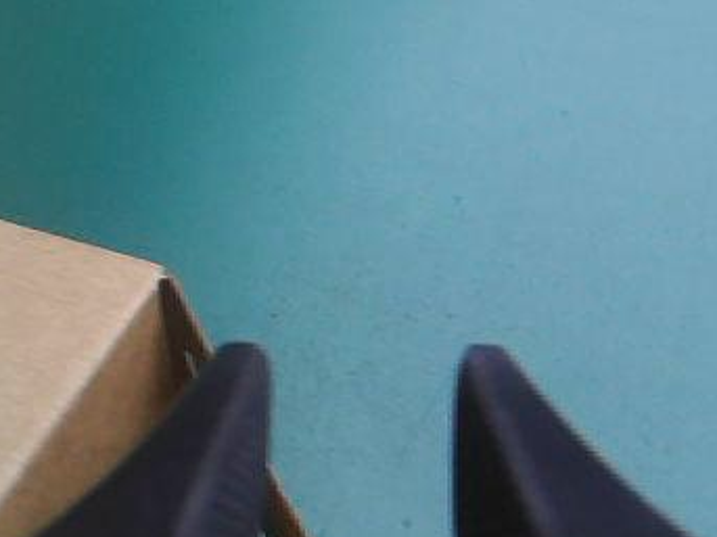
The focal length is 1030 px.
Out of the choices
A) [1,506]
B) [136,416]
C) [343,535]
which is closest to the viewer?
[1,506]

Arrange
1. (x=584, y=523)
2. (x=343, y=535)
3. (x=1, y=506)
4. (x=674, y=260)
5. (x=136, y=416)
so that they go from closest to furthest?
1. (x=584, y=523)
2. (x=1, y=506)
3. (x=136, y=416)
4. (x=343, y=535)
5. (x=674, y=260)

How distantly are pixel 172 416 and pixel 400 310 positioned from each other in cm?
41.4

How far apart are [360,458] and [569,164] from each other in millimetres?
204

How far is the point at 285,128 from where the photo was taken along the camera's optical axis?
56.6cm

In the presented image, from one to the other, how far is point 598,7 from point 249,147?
0.240 m

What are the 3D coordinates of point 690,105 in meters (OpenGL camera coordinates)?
(0.192, 0.094, -0.593)

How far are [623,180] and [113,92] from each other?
28.6cm

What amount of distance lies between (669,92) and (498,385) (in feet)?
1.735

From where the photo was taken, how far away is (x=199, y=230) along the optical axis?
20.81 inches

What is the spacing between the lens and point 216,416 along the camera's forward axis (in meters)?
0.100

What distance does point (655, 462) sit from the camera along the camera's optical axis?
485mm

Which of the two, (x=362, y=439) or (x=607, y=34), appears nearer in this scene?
(x=362, y=439)

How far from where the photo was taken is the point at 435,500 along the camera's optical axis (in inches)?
18.50

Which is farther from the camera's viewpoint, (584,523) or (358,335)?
(358,335)

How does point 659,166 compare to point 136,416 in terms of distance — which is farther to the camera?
point 659,166

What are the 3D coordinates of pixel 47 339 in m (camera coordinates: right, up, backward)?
(-0.079, -0.018, -0.266)

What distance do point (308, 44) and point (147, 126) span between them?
108mm

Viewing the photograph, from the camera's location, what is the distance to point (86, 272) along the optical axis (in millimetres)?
280

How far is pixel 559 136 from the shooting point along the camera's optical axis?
575 millimetres

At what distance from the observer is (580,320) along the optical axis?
0.519 m

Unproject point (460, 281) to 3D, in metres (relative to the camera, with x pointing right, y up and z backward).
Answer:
(0.052, -0.006, -0.524)

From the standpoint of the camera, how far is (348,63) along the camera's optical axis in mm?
592
